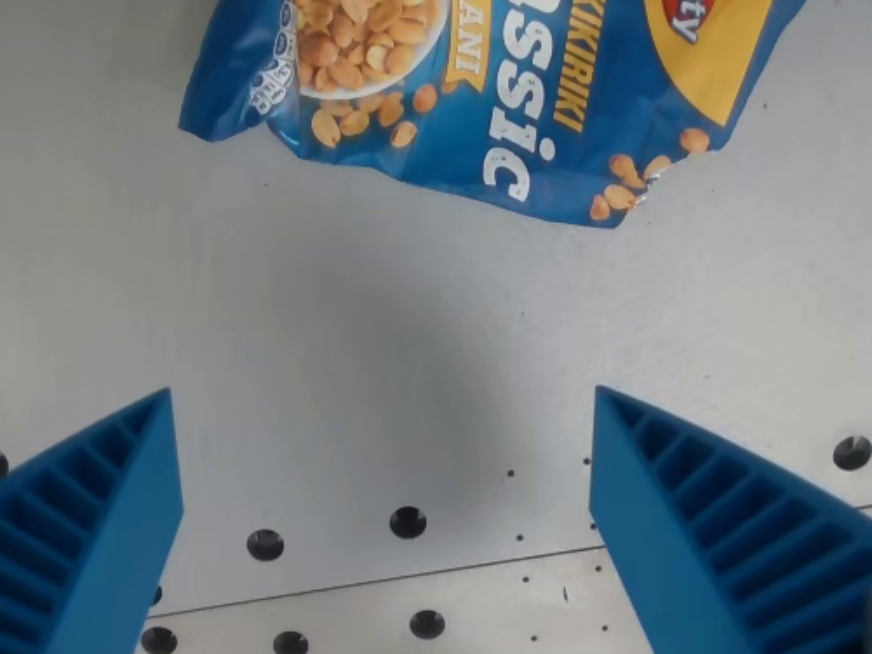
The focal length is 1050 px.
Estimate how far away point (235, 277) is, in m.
0.457
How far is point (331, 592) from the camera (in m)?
0.525
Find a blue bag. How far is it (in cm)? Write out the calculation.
Location: (489, 70)
Edge pixels: (183, 101), (745, 101)
Apparent span = 745 - 183 = 562 px
True span ≈ 20.9 cm
Depth = focal length * true span / apparent span = 1050 * 20.9 / 562 = 39.0 cm
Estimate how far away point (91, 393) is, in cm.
47.9
